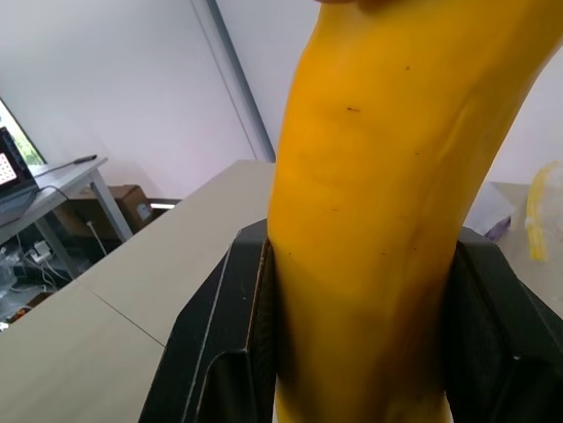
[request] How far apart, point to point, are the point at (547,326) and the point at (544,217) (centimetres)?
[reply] 33.6 cm
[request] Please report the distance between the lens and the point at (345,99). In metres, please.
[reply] 0.061 m
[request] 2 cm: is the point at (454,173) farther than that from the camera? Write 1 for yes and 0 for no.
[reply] 1
